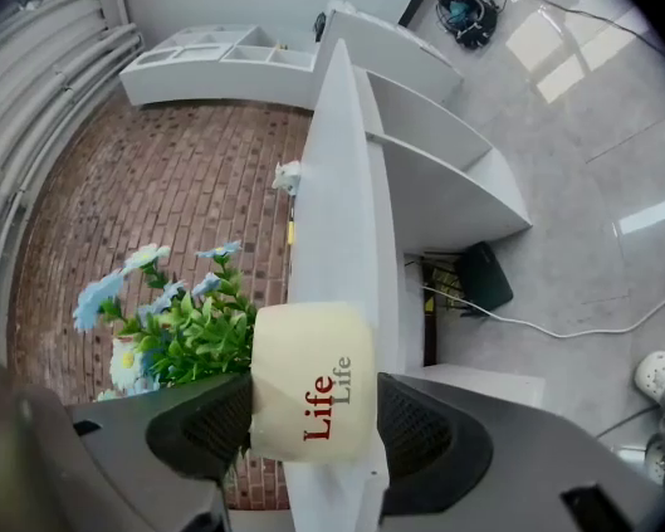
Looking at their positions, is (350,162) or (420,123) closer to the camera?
(350,162)

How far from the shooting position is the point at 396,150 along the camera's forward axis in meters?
0.327

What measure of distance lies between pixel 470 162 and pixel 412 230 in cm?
43.3

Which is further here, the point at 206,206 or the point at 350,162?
the point at 206,206

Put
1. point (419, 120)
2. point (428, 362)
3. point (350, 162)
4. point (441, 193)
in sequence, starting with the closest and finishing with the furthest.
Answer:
1. point (350, 162)
2. point (441, 193)
3. point (419, 120)
4. point (428, 362)

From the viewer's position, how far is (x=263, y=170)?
875 mm

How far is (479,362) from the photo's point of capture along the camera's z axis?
63.4 centimetres

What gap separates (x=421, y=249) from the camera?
0.800 metres

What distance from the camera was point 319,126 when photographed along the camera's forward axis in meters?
0.434

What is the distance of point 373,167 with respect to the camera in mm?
284

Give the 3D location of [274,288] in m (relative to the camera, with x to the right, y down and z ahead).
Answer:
(-0.234, 0.090, 0.744)

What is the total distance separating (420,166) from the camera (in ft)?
1.187

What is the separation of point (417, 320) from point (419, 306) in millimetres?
68

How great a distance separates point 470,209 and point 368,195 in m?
0.493

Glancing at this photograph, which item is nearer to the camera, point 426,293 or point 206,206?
point 206,206

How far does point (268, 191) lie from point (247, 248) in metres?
0.302

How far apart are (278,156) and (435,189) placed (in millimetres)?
830

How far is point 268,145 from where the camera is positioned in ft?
3.044

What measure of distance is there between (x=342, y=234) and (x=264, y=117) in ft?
4.207

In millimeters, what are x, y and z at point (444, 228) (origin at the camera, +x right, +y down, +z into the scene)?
(382, -133, 607)

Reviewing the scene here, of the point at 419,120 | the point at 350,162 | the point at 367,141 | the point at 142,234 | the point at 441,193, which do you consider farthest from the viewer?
the point at 142,234

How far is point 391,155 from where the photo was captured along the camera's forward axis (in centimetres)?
34.0

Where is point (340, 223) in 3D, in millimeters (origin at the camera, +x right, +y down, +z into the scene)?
(7, -38, 168)
